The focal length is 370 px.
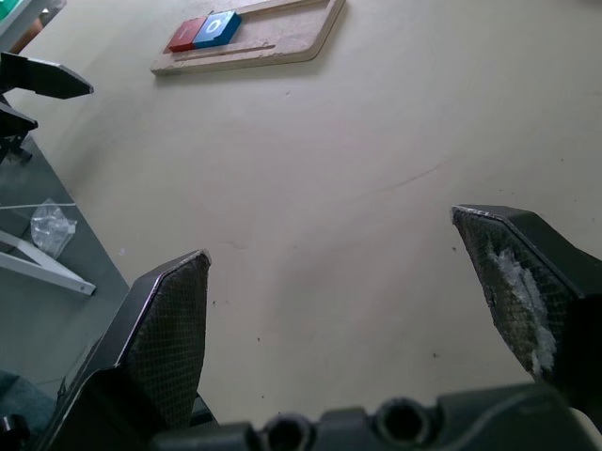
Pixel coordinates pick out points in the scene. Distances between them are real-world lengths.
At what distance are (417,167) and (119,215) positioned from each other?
0.576 feet

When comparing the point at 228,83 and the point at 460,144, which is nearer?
the point at 460,144

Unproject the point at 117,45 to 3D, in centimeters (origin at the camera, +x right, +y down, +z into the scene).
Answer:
(-18.1, -18.3, 37.3)

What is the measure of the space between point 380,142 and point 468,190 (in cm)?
4.6

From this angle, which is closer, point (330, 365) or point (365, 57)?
point (330, 365)

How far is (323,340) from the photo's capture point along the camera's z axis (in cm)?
13.2

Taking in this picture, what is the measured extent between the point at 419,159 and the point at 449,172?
0.57 inches

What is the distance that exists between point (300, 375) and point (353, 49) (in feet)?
0.566

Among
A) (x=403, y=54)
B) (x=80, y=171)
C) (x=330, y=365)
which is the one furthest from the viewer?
(x=80, y=171)

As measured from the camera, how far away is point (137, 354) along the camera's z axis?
2.47 inches

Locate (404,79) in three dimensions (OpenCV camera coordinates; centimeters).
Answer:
(5.4, -7.2, 18.2)

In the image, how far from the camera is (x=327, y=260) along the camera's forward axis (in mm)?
148

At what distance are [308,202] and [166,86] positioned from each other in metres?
0.183

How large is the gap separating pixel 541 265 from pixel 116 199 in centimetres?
23.7

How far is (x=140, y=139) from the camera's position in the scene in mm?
262

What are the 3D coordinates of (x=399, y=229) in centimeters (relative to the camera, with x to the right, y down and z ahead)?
(4.0, 0.2, 14.3)

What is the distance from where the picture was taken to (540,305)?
65 mm

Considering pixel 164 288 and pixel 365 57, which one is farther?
pixel 365 57

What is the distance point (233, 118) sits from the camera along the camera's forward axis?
22.1 cm

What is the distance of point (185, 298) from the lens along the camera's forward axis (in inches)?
3.30

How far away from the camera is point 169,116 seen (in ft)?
0.843

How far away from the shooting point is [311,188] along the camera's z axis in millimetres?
170

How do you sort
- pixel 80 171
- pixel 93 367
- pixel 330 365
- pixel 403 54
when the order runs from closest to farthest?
pixel 93 367 < pixel 330 365 < pixel 403 54 < pixel 80 171
